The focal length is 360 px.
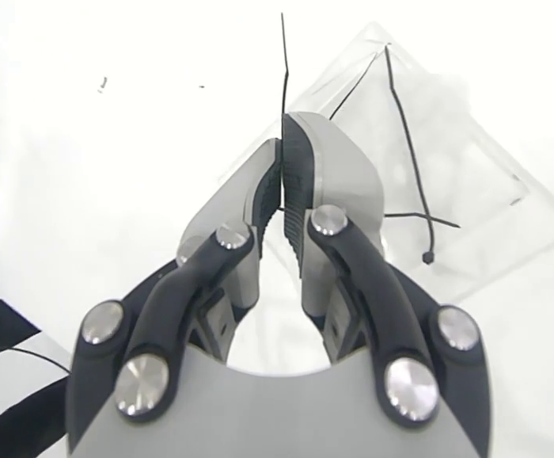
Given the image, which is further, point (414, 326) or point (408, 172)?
point (408, 172)

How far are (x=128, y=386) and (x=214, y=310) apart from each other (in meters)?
0.024

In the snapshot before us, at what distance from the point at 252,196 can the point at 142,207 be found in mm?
153

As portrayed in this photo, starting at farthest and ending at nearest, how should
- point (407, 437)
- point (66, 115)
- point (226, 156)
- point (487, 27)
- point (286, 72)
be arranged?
point (66, 115)
point (226, 156)
point (286, 72)
point (487, 27)
point (407, 437)

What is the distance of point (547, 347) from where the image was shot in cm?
16.5

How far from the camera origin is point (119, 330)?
77 mm

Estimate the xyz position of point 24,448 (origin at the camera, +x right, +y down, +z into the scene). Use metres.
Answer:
(-0.595, 0.485, 1.007)

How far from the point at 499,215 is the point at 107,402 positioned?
5.99 inches

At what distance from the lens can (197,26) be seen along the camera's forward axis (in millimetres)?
175

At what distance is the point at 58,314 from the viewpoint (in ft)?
0.981

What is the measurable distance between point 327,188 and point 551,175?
0.342 ft

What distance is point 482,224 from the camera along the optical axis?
15.6 centimetres

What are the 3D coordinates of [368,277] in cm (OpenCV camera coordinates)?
(2.0, 0.9, 8.0)

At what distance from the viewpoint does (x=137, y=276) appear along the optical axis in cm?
25.3

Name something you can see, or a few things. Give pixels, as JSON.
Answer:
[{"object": "black zip tie", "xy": [286, 62]}, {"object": "clear tray", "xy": [521, 199]}]

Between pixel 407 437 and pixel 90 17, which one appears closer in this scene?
pixel 407 437

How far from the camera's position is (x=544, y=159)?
0.451 feet

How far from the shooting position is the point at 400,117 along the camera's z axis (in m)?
0.152
